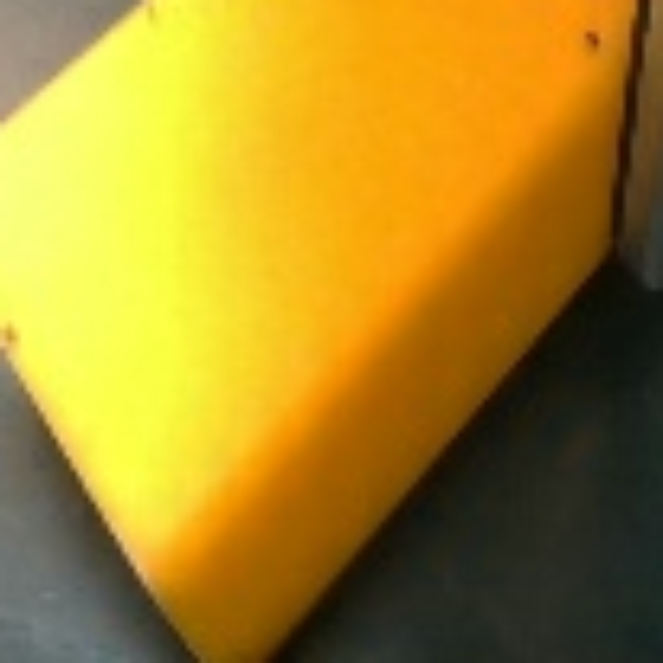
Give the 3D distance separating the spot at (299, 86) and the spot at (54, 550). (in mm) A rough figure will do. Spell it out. Fifty-five millimetres
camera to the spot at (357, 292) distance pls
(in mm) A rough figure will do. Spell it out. One hundred twelve millimetres
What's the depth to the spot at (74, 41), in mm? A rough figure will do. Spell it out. One hundred seventy-two millimetres
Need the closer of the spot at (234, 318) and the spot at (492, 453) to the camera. The spot at (234, 318)
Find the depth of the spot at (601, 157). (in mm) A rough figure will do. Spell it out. One hundred twenty-six millimetres
